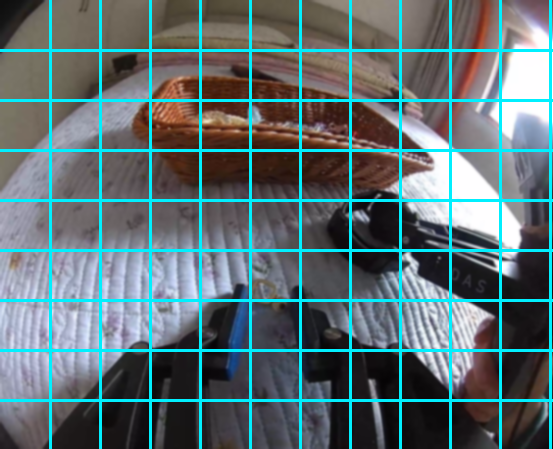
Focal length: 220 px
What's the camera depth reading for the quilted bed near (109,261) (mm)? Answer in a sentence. The distance between the lens and the quilted bed near (109,261) is 107 mm.
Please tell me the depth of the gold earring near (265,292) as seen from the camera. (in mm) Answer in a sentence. The gold earring near (265,292) has a depth from the camera of 122 mm.
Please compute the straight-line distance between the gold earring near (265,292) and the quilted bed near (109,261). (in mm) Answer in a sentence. The 3D distance between the gold earring near (265,292) and the quilted bed near (109,261) comes to 101 mm.
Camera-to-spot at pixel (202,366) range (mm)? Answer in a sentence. The camera is separated from the spot at pixel (202,366) by 58 mm.
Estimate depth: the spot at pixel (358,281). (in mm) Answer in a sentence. The depth at the spot at pixel (358,281) is 141 mm.
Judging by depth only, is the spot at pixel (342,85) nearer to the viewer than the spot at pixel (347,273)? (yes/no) no
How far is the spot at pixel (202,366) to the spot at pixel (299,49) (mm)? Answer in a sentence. Going straight from the spot at pixel (202,366) to the spot at pixel (299,49) covers 1210 mm.
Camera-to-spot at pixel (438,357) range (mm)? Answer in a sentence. In this image, the depth of the spot at pixel (438,357) is roughly 108 mm.
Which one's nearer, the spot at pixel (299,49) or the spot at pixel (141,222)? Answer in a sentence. Comparing how far the spot at pixel (299,49) and the spot at pixel (141,222) are from the camera, the nearer is the spot at pixel (141,222).
